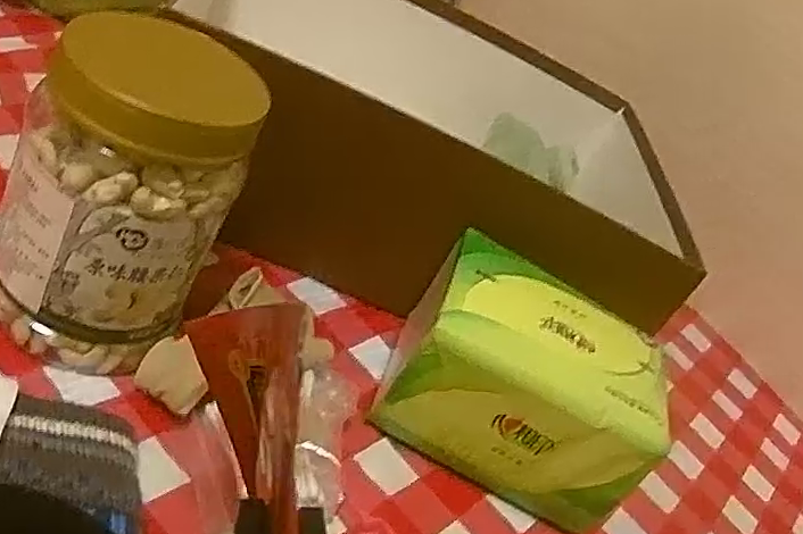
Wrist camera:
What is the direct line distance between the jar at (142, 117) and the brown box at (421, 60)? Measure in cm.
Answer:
39.5 centimeters
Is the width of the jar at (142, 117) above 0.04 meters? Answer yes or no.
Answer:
yes
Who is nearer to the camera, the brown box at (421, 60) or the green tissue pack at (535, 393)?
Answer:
the green tissue pack
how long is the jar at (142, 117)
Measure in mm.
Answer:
161 millimeters
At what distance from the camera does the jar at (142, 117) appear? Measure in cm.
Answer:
30.7 centimeters
